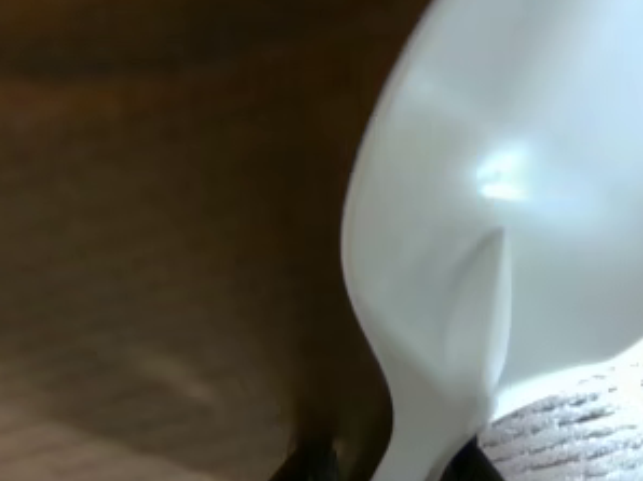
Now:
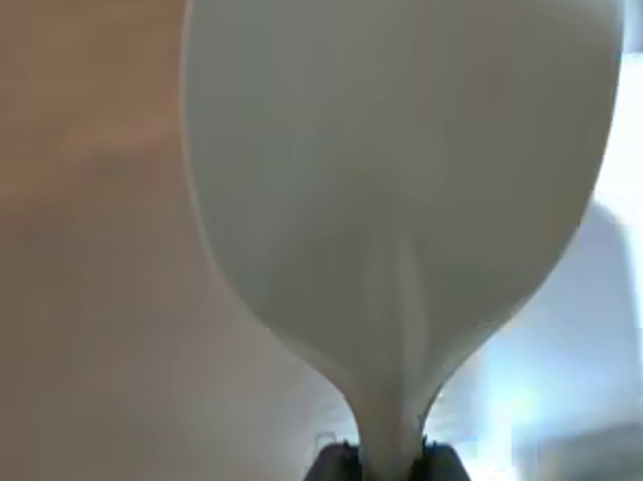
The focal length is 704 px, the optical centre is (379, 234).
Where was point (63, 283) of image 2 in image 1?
[108, 430]
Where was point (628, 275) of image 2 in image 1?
out of view
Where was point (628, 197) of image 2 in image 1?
out of view
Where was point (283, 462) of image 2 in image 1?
out of view
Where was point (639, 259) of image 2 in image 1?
out of view
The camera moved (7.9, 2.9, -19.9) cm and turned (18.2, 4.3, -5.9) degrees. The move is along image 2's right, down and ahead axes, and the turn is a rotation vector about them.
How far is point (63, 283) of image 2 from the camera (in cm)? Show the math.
Same point in image 1: (108, 430)
Lens distortion: small
Corrected for the turn = (108, 430) rotated by (-18.2, -4.3, 5.9) degrees = (-38, 677)
Disparity in y = 677 - 283 = 394 px
Pixels from centre = 677 - 234 = 443 px
Depth = (focal length * move down - pixels from centre * move ahead) / disparity = (704 * 2.9 - 443 * (-19.9)) / 394 = (2041.6 - (-8815.7)) / 394 = 10857.3 / 394 = 27.6 cm
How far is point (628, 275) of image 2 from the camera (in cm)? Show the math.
Same point in image 1: out of view, so can't triangulate
Estimated depth ~ 28.4 cm
